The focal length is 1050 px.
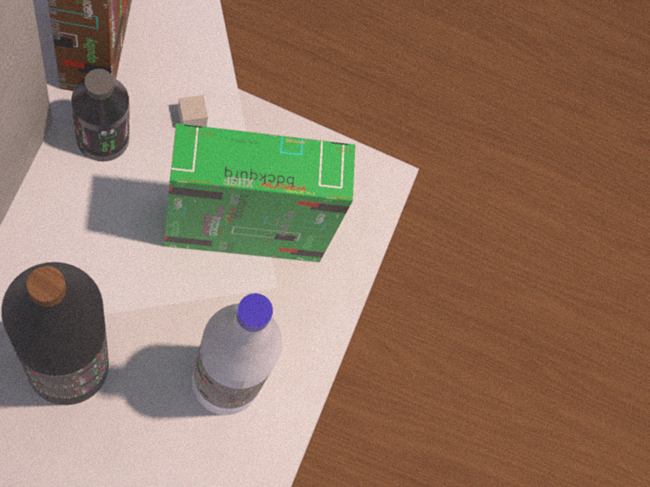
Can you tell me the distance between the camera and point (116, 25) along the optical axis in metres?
1.172

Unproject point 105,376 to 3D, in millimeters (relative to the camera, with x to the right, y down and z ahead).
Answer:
(-236, 143, 1132)

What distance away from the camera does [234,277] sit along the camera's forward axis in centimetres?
121.2

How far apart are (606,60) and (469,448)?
3.310ft

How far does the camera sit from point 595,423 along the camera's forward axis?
2225 millimetres

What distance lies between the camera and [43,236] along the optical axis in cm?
118.9

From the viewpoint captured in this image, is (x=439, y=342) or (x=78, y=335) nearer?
(x=78, y=335)

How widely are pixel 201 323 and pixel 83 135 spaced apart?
0.249 metres

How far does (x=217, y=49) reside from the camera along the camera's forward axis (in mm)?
1303

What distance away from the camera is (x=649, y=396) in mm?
2266

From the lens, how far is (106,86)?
1108 millimetres

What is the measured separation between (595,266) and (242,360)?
1.540 m

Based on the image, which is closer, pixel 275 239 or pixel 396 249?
pixel 275 239

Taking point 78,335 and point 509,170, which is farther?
point 509,170

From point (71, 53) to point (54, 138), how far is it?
0.113m

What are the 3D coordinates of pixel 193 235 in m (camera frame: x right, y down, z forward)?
(-0.146, -0.009, 1.169)

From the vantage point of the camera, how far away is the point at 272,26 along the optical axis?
7.879 ft
